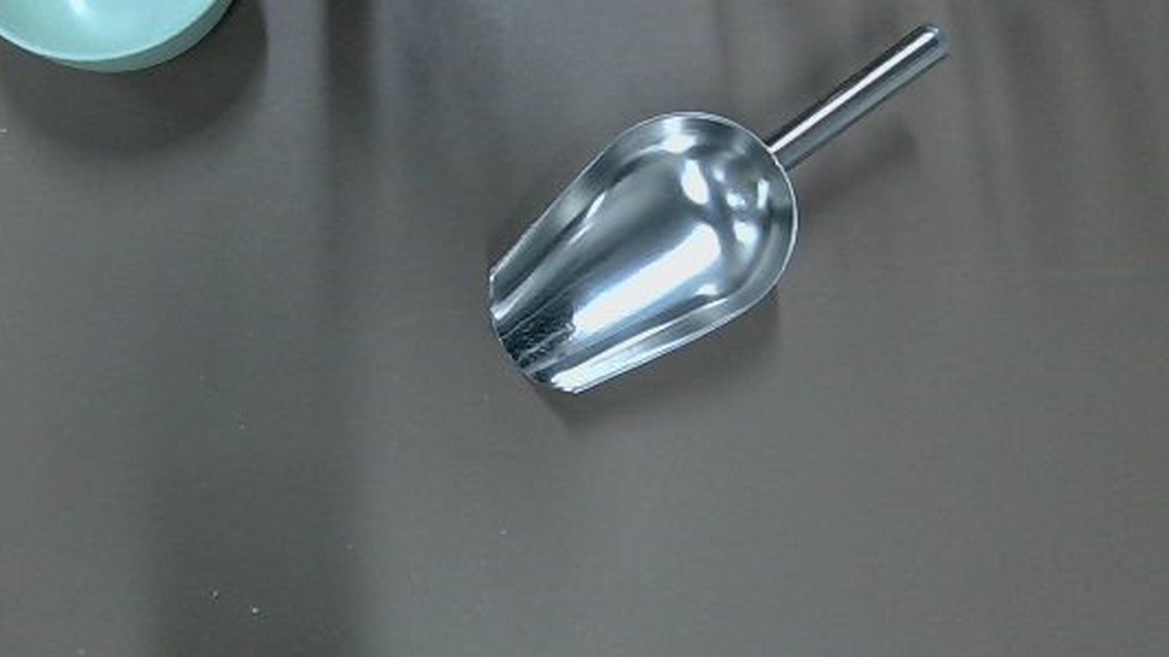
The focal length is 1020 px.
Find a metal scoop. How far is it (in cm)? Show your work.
Pixel: (671, 234)
Endpoints: (651, 119), (788, 256)
Apparent span = sqrt((788 - 651)**2 + (256 - 119)**2) = 194 px
True span ~ 8.8 cm
Depth = focal length * true span / apparent span = 1020 * 8.8 / 194 = 46.3 cm
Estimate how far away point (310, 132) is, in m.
0.500
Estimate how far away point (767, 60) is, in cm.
50.9
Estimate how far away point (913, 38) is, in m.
0.454
